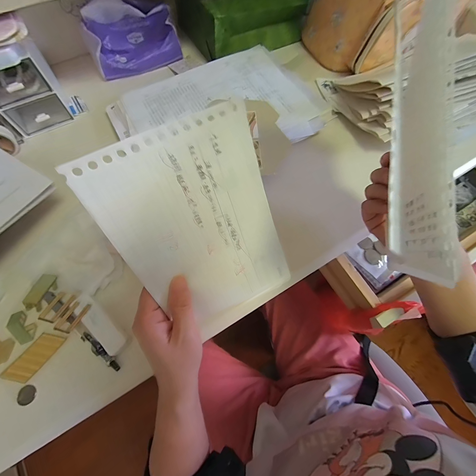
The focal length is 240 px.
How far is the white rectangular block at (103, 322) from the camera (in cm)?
26.3
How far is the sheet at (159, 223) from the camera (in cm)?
21.0
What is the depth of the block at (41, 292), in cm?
27.9
